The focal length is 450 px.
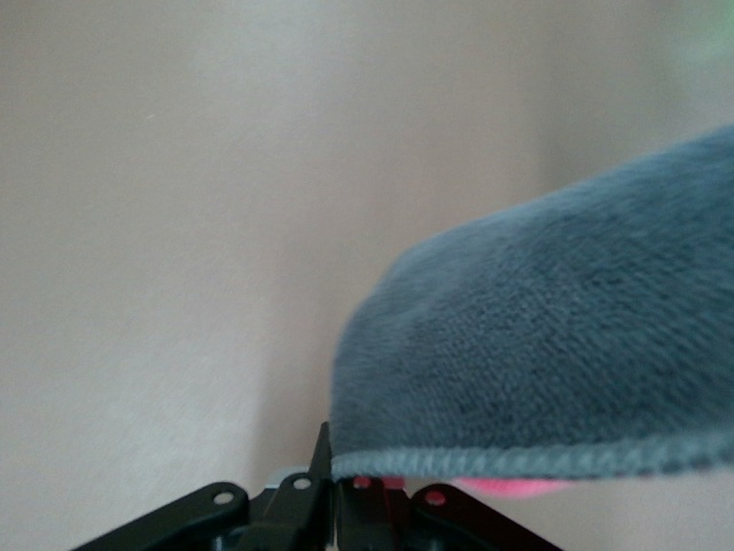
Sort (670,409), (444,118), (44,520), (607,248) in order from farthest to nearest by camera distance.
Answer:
1. (444,118)
2. (44,520)
3. (607,248)
4. (670,409)

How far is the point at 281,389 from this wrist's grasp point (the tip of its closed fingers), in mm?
123

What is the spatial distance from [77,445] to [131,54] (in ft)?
0.883

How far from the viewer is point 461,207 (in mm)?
344

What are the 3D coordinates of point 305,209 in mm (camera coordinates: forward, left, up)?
(316, 46, 50)

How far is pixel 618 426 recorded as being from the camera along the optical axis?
0.291 ft

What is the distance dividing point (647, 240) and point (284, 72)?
12.41 inches

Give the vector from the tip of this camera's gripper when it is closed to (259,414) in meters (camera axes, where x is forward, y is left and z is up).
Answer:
(0.106, 0.057, -0.020)

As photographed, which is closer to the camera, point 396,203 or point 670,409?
point 670,409

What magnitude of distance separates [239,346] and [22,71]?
0.241m

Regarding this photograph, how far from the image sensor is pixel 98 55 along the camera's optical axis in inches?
12.47

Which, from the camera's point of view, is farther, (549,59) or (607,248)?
(549,59)

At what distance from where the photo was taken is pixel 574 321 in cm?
10.2

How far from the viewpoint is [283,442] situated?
26.9 centimetres

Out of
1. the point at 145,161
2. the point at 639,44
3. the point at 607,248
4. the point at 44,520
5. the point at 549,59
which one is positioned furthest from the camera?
the point at 639,44

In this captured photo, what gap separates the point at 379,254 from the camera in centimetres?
31.8

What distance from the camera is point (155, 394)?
262 millimetres

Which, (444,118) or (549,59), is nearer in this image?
(444,118)

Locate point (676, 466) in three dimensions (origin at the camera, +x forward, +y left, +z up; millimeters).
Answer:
(81, -56, -34)

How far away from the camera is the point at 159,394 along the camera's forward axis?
0.263 m

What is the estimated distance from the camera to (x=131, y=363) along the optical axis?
26.4cm

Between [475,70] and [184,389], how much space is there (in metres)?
0.345

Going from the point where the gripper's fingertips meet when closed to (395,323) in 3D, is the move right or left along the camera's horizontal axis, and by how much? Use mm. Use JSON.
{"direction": "right", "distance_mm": 18}

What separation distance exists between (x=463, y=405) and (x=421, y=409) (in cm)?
1.2

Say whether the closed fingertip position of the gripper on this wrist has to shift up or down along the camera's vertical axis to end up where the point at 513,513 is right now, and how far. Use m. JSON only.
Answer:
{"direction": "down", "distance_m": 0.089}

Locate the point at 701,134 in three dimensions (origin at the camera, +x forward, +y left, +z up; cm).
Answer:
(42.6, -32.0, 14.1)

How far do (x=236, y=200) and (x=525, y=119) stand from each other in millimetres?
254
